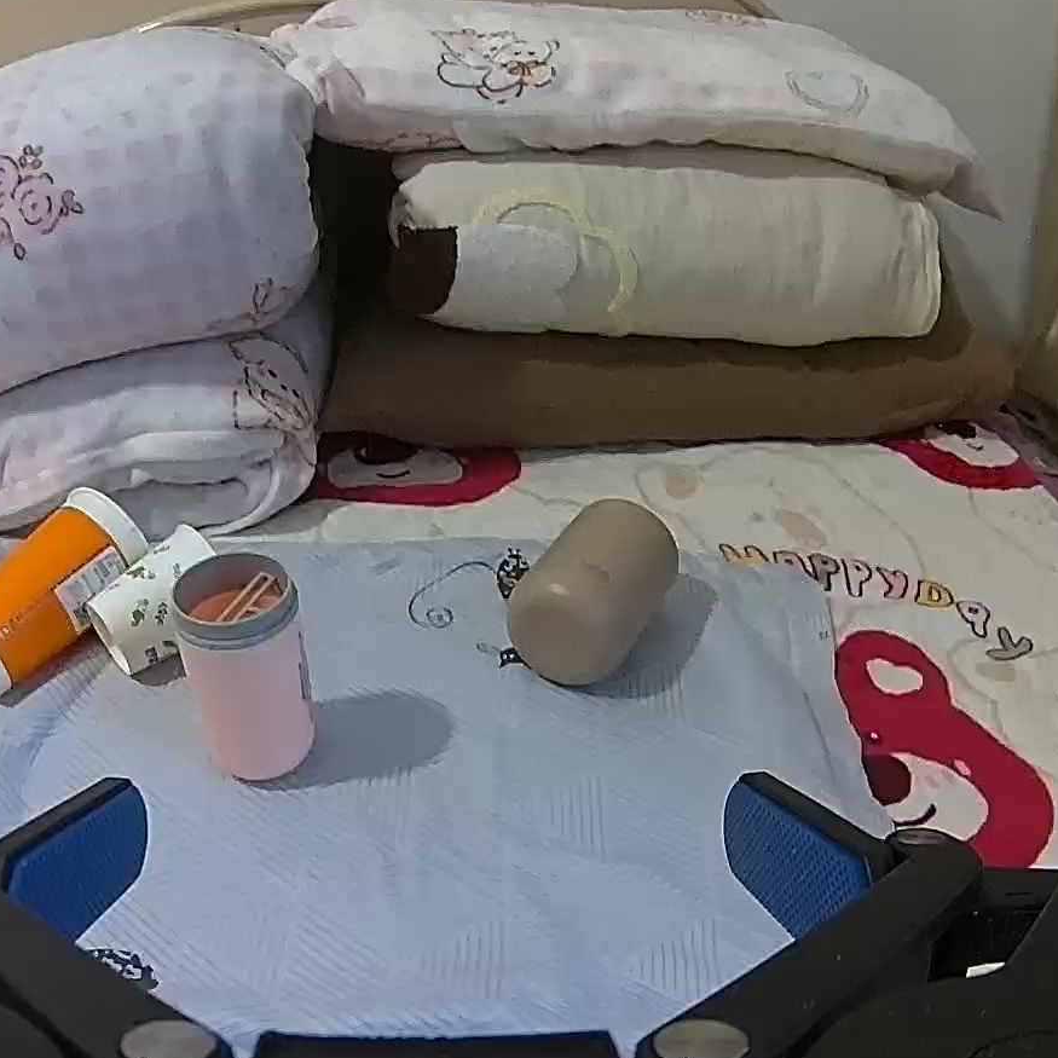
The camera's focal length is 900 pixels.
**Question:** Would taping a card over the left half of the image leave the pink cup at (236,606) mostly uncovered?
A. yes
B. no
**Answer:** B

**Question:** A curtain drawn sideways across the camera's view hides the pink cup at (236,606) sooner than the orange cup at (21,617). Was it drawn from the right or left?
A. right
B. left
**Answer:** A

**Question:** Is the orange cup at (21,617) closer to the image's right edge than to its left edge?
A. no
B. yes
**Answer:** A

